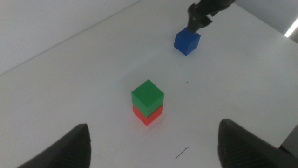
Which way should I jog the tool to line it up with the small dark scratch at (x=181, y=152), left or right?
Right.

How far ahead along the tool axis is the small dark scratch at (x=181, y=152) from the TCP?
28.9 centimeters.

